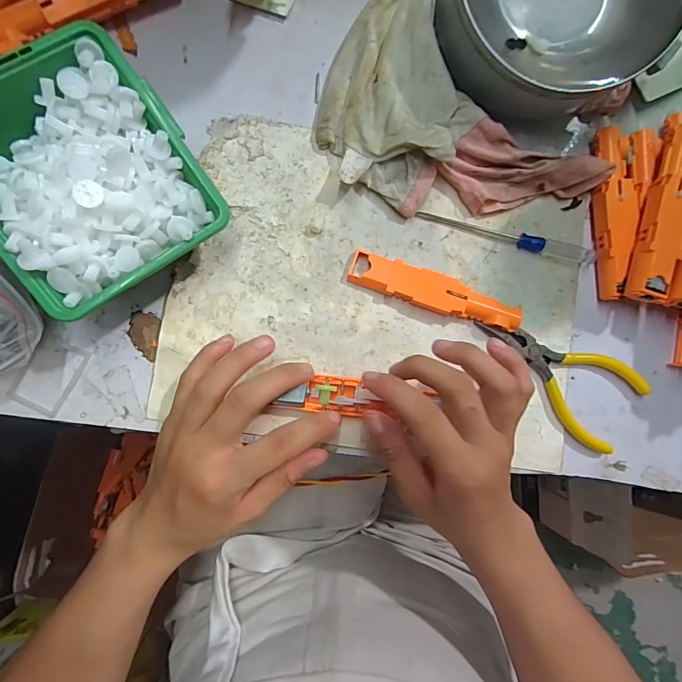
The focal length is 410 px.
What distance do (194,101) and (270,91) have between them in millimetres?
52

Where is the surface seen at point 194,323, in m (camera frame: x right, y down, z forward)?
(-0.095, -0.011, 0.263)

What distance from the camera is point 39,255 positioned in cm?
20.6

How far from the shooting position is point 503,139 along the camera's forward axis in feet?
0.885

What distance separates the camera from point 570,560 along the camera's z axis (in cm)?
95.3

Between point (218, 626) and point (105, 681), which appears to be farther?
point (218, 626)

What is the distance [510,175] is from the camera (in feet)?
0.929

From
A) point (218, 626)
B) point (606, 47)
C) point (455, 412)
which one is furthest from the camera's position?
point (218, 626)

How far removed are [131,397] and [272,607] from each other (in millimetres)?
202

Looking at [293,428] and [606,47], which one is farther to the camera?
[606,47]

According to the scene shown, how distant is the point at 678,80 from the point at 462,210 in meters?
0.184

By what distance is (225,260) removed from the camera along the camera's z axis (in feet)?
0.883

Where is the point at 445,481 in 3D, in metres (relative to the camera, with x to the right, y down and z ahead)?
(0.056, 0.075, 0.216)

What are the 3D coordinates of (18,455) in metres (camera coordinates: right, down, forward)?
(-0.683, 0.242, 0.861)

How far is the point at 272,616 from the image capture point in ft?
1.033

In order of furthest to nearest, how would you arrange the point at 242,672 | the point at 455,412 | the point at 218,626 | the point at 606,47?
the point at 218,626 → the point at 242,672 → the point at 606,47 → the point at 455,412

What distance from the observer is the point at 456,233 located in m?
0.286

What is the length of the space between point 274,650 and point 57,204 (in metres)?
0.318

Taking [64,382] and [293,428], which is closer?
[293,428]

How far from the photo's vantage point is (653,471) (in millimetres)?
288

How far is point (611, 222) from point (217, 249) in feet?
0.873

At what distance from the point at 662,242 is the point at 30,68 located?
1.235 ft

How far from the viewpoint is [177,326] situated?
0.854ft
